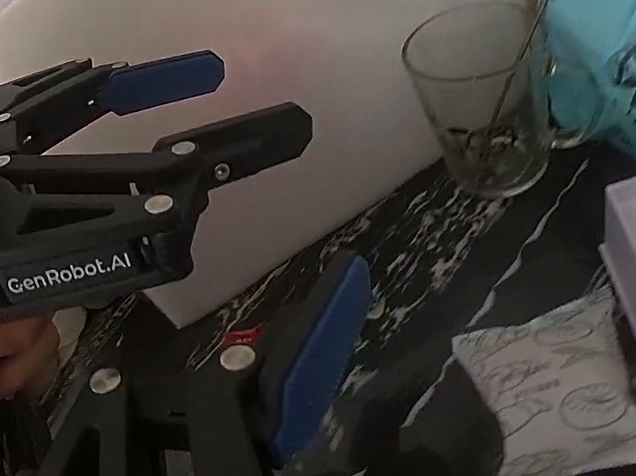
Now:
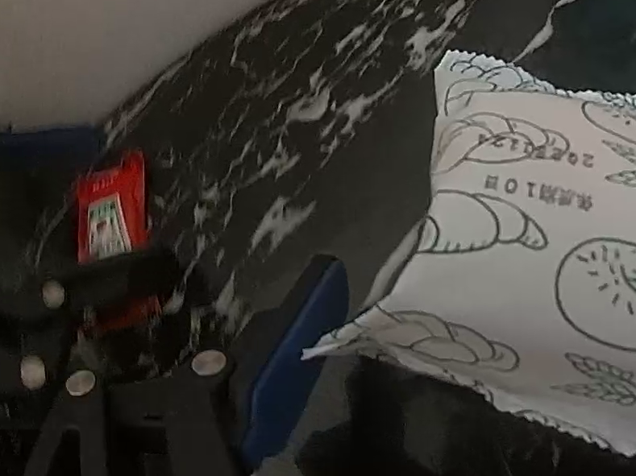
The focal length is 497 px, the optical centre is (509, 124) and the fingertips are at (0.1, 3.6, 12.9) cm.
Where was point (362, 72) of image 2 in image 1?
[404, 289]
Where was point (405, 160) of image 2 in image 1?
[427, 348]
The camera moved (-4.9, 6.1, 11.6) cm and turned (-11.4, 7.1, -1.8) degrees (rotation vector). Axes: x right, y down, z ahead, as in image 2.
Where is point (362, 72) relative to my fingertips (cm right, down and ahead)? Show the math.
Same point in image 1: (404, 289)
Lens distortion: too large to triangulate
Depth by eye ≈ 18.1 cm
Right of the camera ≈ -5.6 cm
Down from the camera ≈ -2.0 cm
From the fingertips = (right, down, depth) - fingertips = (-5.6, -2.0, 18.1) - (0.1, 3.6, 12.9) = (-5.7, -5.6, 5.2) cm
Between the fingers? no
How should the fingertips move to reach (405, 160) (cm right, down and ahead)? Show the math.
Same point in image 1: (427, 348)
Lens distortion: too large to triangulate
Depth by eye ≈ 15.6 cm
Right of the camera = (x - centre x) · depth / focal length = (405 - 509) · 15.6 / 497 = -3.3 cm
Down from the camera = (y - centre y) · depth / focal length = (160 - 124) · 15.6 / 497 = 1.1 cm
From the fingertips = (right, down, depth) - fingertips = (-3.3, 1.1, 15.6) - (0.1, 3.6, 12.9) = (-3.4, -2.5, 2.7) cm
Between the fingers? no
